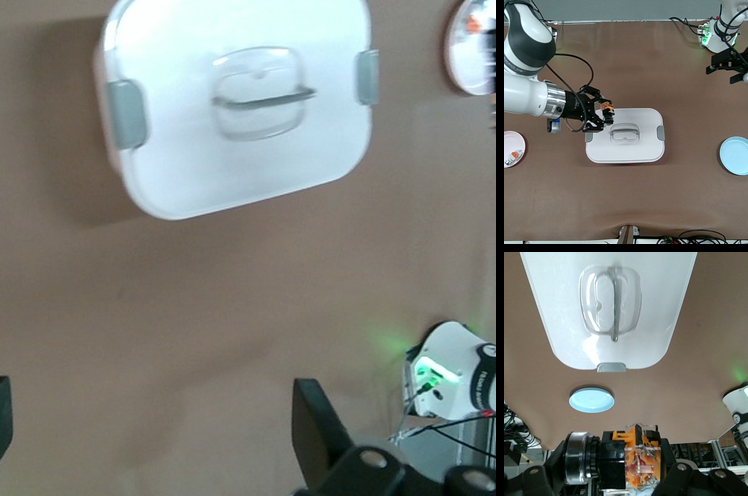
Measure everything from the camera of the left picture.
<question>Compute the lateral displacement of the box located at (240, 95) from the center of the fingertips. Use cm.</question>
<answer>My estimate is 7.3 cm to the right.</answer>
<question>What advance is still needed to bring the fingertips level with the box located at (240, 95)? Use cm.</question>
<answer>Roughly 36.9 cm ahead of the tips.</answer>
<question>Is it an upward or downward move in the gripper's image to point at the box located at (240, 95)?</question>
<answer>Go up to aim at the box located at (240, 95).</answer>
